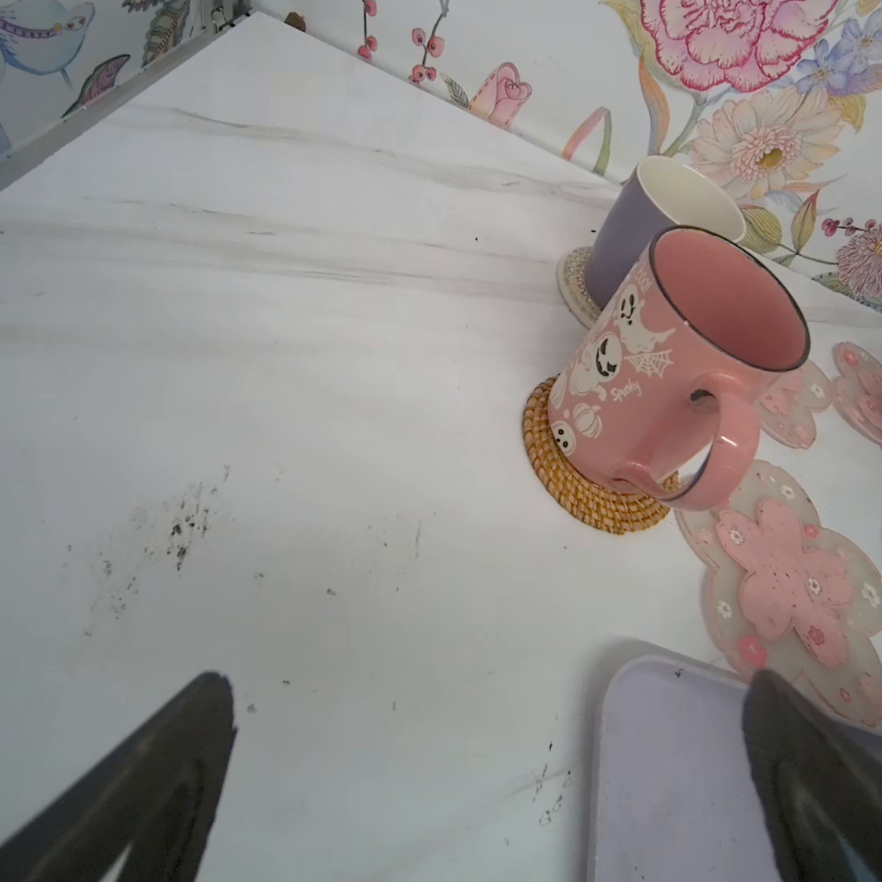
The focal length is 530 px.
Query: Is the target, the woven rattan coaster seen at column 571, row 268, left or right of where the fingers are? Tell me briefly.
Result: Easy: right.
Query: Ignoring left-right and up-down, how far ahead of the fingers along the approach axis is the woven rattan coaster seen at column 571, row 268? Tell me briefly.
Result: Something like 36.5 cm.
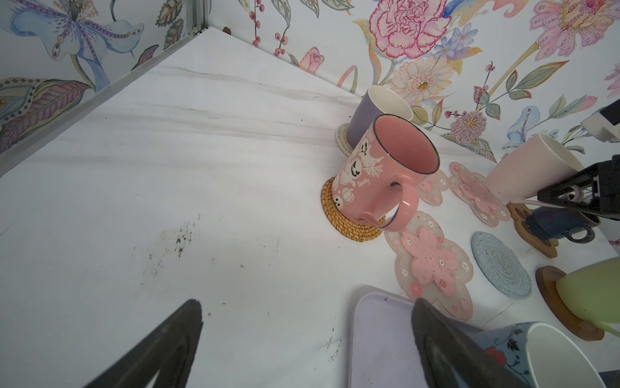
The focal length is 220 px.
Query: Is the target, the woven rattan coaster seen at column 358, row 232, left or right of where the fingers are? Tell me briefly.
Result: Easy: right.
Query: Ignoring left-right and up-down, how far ahead of the fingers along the approach axis is the woven rattan coaster seen at column 358, row 232? Tell me briefly.
Result: Something like 18.7 cm.
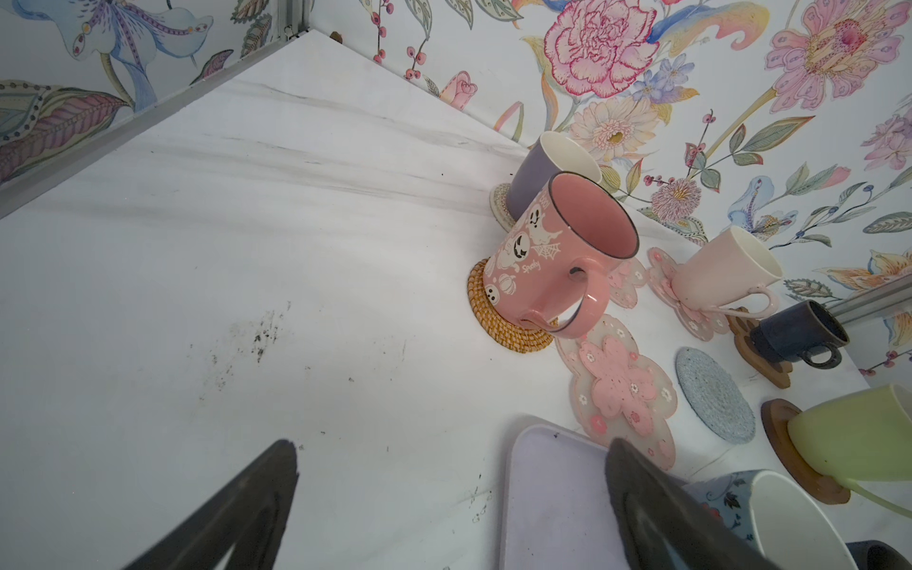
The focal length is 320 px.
Query: Is the target, the woven rattan coaster seen at column 520, row 339, left or right of where the fingers are? Tell me briefly.
Result: Easy: right.
Query: Ignoring left-right and up-down, how far ahead of the fingers along the approach axis is the woven rattan coaster seen at column 520, row 339? Tell me briefly.
Result: Something like 19.3 cm.
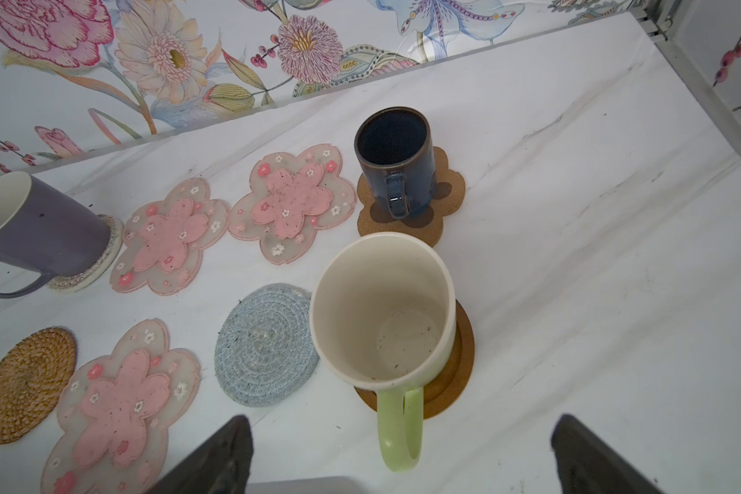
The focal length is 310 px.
Query: Is the target, the brown paw coaster seen at column 424, row 226, left or right of where the fingers are? Tell me briefly.
Result: Easy: right.
Query: Ignoring left-right and up-down, how far ahead of the fingers along the approach axis is the light green handled mug seen at column 384, row 297? Tell me briefly.
Result: Something like 13.7 cm.
